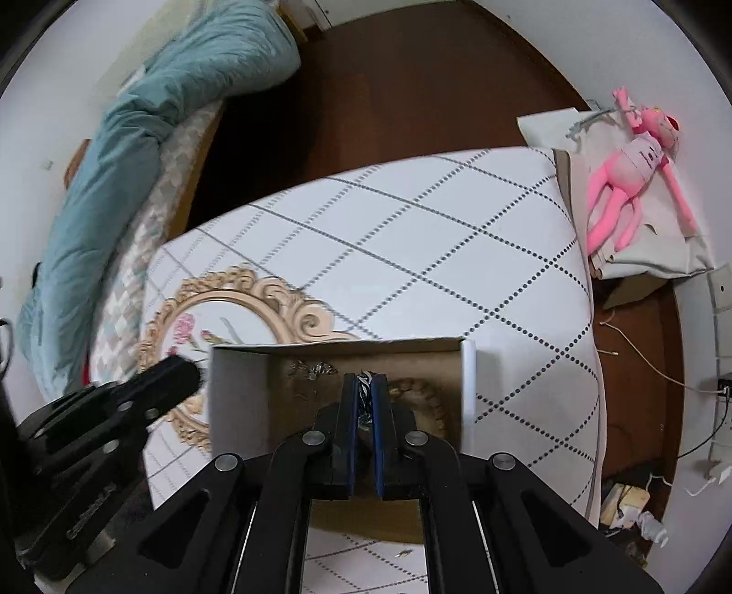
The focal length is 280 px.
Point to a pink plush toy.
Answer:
(632, 169)

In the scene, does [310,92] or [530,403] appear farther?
[310,92]

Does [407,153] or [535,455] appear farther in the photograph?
[407,153]

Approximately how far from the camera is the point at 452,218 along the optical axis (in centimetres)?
21.4

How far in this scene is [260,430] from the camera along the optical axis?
0.222 meters

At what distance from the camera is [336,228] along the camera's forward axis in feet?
0.819

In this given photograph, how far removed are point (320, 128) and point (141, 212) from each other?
747mm

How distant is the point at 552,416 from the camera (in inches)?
6.31

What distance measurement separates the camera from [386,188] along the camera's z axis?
0.239 metres

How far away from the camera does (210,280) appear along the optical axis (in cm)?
29.9

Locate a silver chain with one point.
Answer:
[365, 391]

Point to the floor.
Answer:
(639,404)

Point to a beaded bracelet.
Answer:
(423,393)

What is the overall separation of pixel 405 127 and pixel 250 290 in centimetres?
80.1

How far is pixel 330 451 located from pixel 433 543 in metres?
0.042

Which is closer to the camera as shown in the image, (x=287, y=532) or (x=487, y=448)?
(x=287, y=532)

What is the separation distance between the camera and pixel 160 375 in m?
0.111

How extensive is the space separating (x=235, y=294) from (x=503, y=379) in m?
0.265

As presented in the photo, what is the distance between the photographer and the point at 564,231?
7.06 inches

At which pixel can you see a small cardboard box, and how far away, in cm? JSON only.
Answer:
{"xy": [238, 389], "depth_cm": 20.6}

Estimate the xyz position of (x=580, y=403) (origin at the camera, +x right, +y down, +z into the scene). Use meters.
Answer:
(0.159, 0.068, 0.153)

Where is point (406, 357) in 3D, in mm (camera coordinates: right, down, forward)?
(31, 35, 205)
